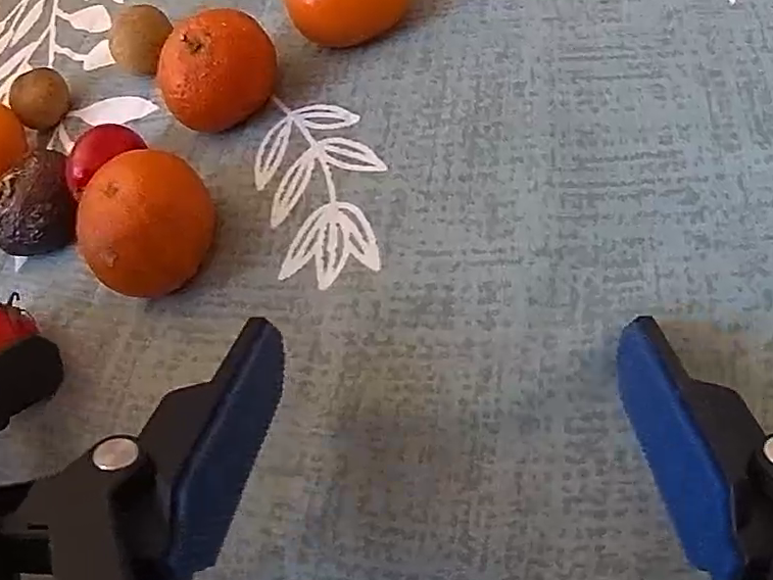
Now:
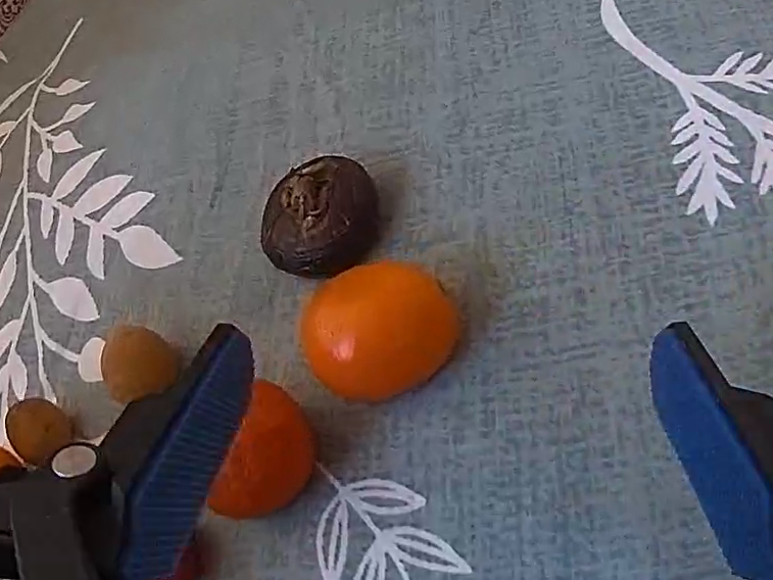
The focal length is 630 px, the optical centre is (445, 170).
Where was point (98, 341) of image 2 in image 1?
[107, 38]
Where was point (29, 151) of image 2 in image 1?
out of view
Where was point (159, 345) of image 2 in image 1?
[161, 17]
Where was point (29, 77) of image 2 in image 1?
out of view
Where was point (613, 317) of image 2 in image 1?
[539, 2]
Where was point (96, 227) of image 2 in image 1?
out of view
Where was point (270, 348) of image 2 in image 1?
hidden
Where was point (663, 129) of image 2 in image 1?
out of view
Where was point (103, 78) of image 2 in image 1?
out of view
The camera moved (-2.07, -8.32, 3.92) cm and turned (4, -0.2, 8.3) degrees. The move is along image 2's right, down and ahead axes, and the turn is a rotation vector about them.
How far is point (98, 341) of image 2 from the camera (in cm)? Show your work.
Match in image 1: (107, 38)
Lens distortion: too large to triangulate
Depth ≈ 21.0 cm
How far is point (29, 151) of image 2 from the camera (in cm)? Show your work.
Match in image 1: out of view, so can't triangulate
Depth ≈ 30.7 cm
